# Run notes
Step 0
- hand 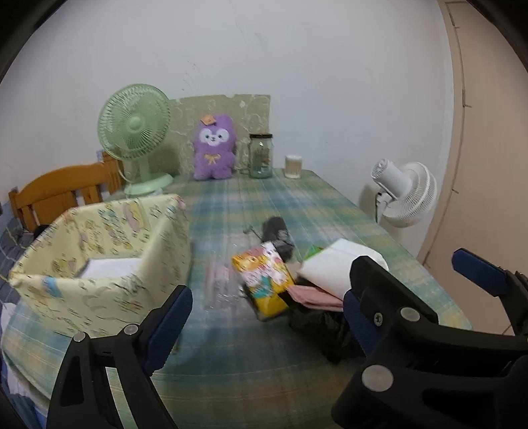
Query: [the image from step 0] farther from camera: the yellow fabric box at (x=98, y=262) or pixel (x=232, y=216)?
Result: Pixel (x=232, y=216)
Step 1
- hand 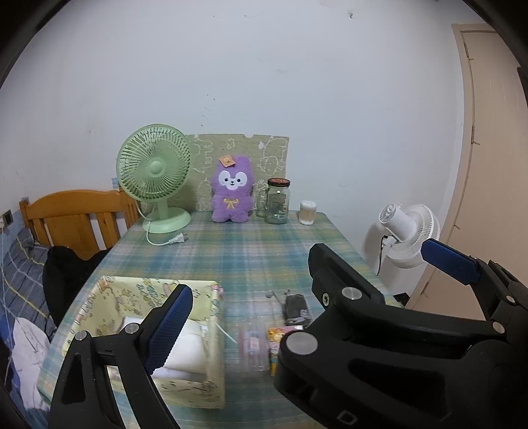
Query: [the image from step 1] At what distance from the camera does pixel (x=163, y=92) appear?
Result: Around 51.6 cm
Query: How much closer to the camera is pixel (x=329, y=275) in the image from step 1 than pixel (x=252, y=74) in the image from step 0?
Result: 51.4 cm
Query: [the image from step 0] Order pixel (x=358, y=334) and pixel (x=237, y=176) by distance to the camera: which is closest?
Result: Pixel (x=358, y=334)
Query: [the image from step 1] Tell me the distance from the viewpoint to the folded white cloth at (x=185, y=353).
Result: Around 21.0 cm
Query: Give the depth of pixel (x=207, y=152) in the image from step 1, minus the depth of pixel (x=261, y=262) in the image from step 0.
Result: 43.8 cm
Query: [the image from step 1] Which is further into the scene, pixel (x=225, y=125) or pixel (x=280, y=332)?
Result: Pixel (x=225, y=125)
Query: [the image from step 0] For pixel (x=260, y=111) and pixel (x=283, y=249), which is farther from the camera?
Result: Pixel (x=260, y=111)
